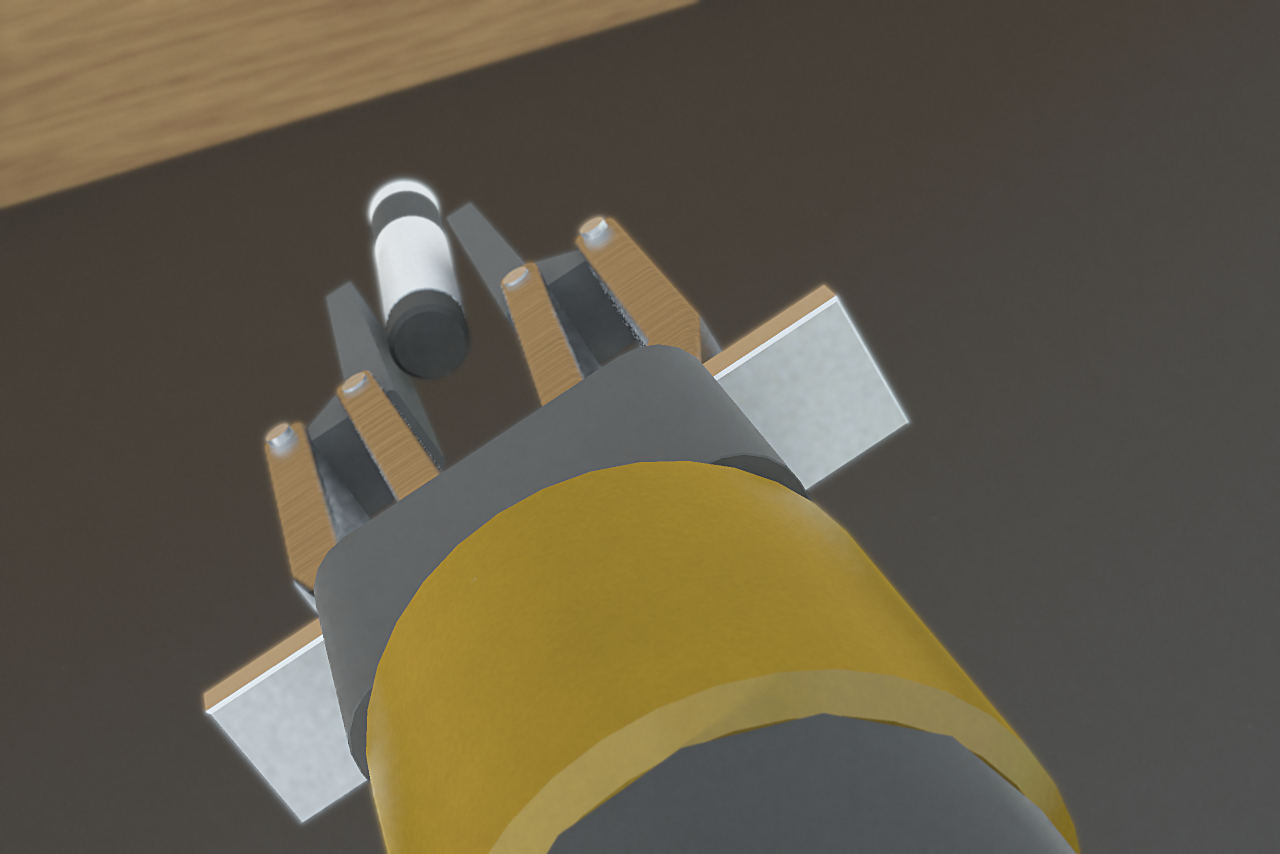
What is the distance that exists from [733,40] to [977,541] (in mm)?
1046

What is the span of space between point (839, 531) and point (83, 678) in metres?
1.60

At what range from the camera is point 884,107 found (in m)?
2.50

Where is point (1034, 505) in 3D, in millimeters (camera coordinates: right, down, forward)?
(368, 73, 1871)

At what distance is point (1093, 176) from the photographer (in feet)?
7.70

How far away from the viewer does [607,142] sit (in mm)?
2449

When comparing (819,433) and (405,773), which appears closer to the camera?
(405,773)

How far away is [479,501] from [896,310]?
1.92 metres

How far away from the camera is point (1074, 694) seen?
1.67m

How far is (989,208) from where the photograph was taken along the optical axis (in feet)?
7.54

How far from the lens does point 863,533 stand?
1.85 metres

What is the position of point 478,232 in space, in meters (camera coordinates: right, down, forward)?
(-0.029, -0.035, 0.364)

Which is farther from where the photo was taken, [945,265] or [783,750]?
[945,265]

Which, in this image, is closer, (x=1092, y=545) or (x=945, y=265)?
(x=1092, y=545)

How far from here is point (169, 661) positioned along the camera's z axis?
1741 millimetres

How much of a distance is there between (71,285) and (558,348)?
6.676 feet

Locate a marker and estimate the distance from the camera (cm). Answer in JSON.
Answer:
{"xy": [418, 283], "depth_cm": 36.5}

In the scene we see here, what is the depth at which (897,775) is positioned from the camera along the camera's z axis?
0.552 feet
